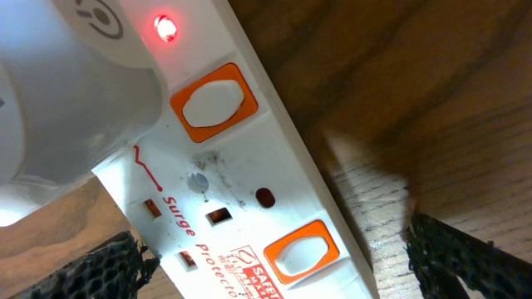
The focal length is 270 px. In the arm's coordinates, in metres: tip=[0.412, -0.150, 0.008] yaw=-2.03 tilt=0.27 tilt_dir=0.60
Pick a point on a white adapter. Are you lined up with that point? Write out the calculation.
White adapter: at (57, 99)
Going straight down, the gripper lands at: (262, 247)
Offset right in the image: about -0.026 m
Offset up in the image: about 0.055 m
Image right, in the arm's axes = (cos(yaw), sin(yaw)) = (cos(-2.03), sin(-2.03)) = (-0.443, -0.896)
Image up, in the arm's axes = (-sin(yaw), cos(yaw)) = (0.896, -0.443)
Move = offset right * image right + offset up * image up = -0.026 * (-0.443, -0.896) + 0.055 * (0.896, -0.443) = (0.061, -0.001) m
New position = tip + move = (0.412, -0.150) + (0.061, -0.001) = (0.473, -0.151) m
Distance to move = sqrt(0.061^2 + (-0.001)^2) = 0.061 m
Lined up (within 0.02 m)? 0.061 >= 0.02, so no
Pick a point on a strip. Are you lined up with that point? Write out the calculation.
Strip: at (241, 191)
Going straight down, the gripper lands at: (262, 247)
Offset right in the image: about -0.004 m
Offset up in the image: about 0.025 m
Image right, in the arm's axes = (cos(yaw), sin(yaw)) = (cos(-2.03), sin(-2.03)) = (-0.443, -0.896)
Image up, in the arm's axes = (-sin(yaw), cos(yaw)) = (0.896, -0.443)
Move = offset right * image right + offset up * image up = -0.004 * (-0.443, -0.896) + 0.025 * (0.896, -0.443) = (0.024, -0.007) m
New position = tip + move = (0.412, -0.150) + (0.024, -0.007) = (0.436, -0.157) m
Distance to move = sqrt(0.024^2 + (-0.007)^2) = 0.025 m
Lined up (within 0.02 m)? 0.025 >= 0.02, so no
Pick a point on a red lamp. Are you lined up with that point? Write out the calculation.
Red lamp: at (166, 26)
Going straight down, the gripper lands at: (262, 247)
Offset right in the image: about -0.023 m
Offset up in the image: about 0.070 m
Image right, in the arm's axes = (cos(yaw), sin(yaw)) = (cos(-2.03), sin(-2.03)) = (-0.443, -0.896)
Image up, in the arm's axes = (-sin(yaw), cos(yaw)) = (0.896, -0.443)
Move = offset right * image right + offset up * image up = -0.023 * (-0.443, -0.896) + 0.070 * (0.896, -0.443) = (0.073, -0.010) m
New position = tip + move = (0.412, -0.150) + (0.073, -0.010) = (0.485, -0.160) m
Distance to move = sqrt(0.073^2 + (-0.010)^2) = 0.074 m
Lined up (within 0.02 m)? 0.074 >= 0.02, so no
